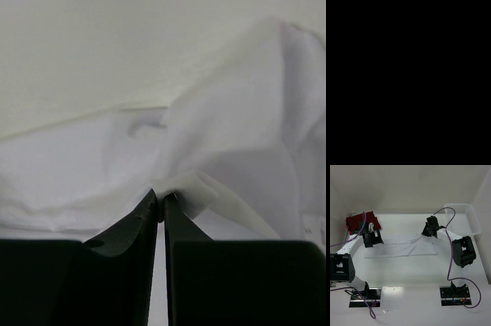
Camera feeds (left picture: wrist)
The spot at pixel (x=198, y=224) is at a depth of 0.217 m.
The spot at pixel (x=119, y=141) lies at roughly 0.243 m from the camera.
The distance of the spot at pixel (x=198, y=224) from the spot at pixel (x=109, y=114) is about 0.125 m.
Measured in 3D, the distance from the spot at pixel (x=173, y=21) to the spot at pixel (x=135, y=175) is 0.129 m.
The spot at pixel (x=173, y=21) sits 0.196 m from the camera.
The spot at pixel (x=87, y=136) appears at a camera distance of 0.262 m.
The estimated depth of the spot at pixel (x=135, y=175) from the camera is 0.241 m.
